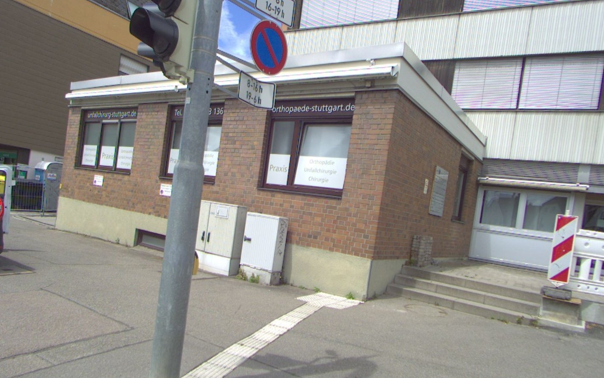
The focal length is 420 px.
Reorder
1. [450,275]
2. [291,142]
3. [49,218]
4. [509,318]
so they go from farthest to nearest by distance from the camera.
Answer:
[49,218] > [291,142] > [450,275] > [509,318]

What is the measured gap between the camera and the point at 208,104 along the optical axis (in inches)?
117

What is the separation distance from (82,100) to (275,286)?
9.29 meters

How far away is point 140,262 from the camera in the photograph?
8791 mm

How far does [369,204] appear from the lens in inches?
291

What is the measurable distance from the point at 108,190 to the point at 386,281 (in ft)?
27.2

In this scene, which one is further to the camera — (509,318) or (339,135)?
(339,135)

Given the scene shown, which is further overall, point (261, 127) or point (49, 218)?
point (49, 218)

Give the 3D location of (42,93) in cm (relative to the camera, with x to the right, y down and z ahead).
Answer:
(-1271, -450, 2031)

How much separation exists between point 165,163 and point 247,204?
10.1 feet

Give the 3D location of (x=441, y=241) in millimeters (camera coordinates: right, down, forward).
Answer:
(3418, 1249, 10554)

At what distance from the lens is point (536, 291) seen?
7619 mm

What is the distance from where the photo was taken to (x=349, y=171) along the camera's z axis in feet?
25.2

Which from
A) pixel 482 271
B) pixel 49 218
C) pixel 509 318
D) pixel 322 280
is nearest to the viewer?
pixel 509 318

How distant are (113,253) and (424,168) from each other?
24.0ft

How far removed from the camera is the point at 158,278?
7361 mm

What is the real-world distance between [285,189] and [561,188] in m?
8.15

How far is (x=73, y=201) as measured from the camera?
12810 mm

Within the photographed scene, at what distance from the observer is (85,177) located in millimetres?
12462

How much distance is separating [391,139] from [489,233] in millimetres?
7420

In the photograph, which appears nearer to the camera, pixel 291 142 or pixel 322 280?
pixel 322 280

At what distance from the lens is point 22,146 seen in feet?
64.4

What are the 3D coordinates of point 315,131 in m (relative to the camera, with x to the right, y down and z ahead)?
(0.27, -1.11, 8.76)
